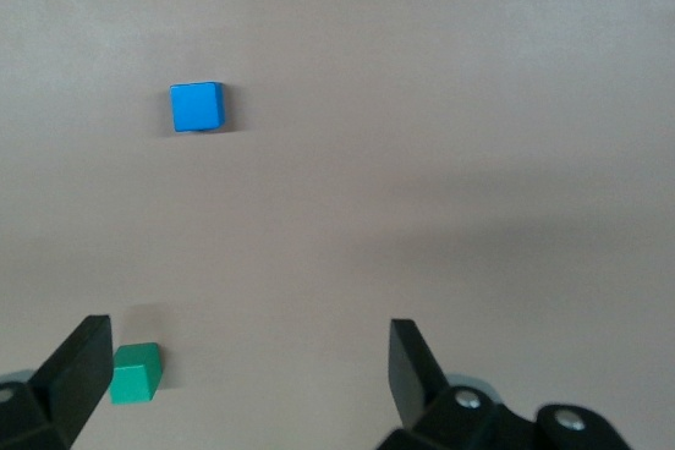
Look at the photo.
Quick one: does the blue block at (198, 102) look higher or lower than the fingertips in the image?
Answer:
higher
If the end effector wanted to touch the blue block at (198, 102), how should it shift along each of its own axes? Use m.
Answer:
0.079 to the left, 0.080 up and 0.350 forward
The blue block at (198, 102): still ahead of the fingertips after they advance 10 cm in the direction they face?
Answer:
yes
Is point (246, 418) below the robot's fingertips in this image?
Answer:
yes
